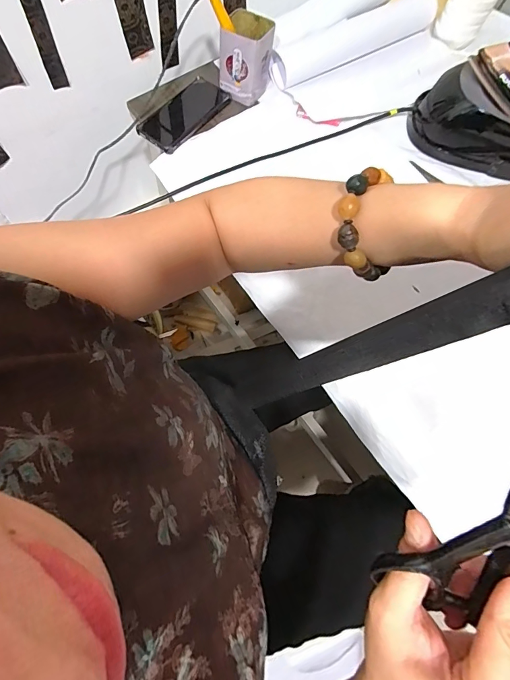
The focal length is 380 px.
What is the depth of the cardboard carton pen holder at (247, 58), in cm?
63.6
